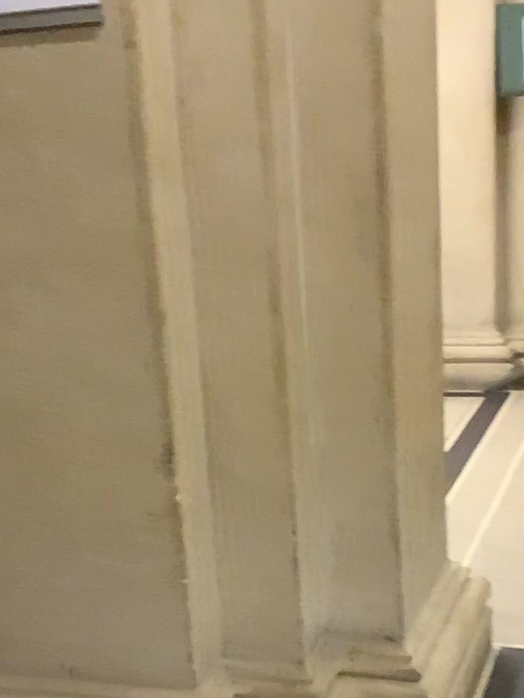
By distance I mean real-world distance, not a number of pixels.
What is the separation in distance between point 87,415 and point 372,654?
85 centimetres

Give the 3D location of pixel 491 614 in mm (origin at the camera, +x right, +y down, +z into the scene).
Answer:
(647, 746, 3333)

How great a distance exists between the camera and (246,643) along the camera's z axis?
2.51m

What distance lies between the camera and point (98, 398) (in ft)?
7.77

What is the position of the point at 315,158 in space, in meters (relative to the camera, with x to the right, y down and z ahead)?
(0.10, -0.37, 2.40)

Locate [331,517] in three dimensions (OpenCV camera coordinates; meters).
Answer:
(0.15, 0.36, 2.57)

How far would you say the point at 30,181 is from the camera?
232cm

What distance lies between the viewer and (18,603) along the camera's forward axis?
2.52m

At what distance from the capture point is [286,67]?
235cm

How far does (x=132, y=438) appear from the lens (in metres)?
2.37

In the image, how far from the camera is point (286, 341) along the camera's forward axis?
2.43 meters

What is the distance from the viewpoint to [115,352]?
2335 mm

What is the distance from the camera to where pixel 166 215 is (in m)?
2.38
